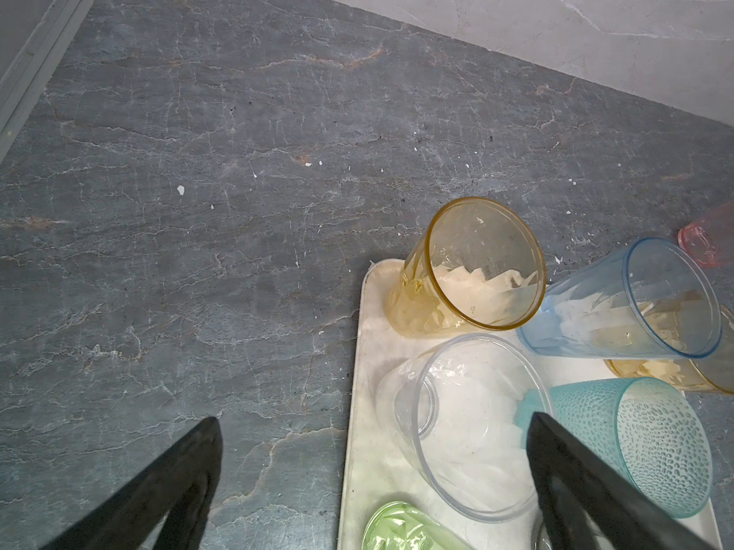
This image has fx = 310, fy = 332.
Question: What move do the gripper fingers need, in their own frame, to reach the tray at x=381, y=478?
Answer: right 0.2in, down 7.3in and forward 3.8in

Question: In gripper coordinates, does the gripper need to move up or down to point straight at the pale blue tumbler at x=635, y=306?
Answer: down

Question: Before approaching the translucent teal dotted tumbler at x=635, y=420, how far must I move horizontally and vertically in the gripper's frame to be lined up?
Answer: right 6.9in and down 3.8in

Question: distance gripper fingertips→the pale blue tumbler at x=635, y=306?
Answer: about 8.3in

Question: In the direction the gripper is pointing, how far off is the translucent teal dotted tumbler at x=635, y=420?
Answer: about 3.1in

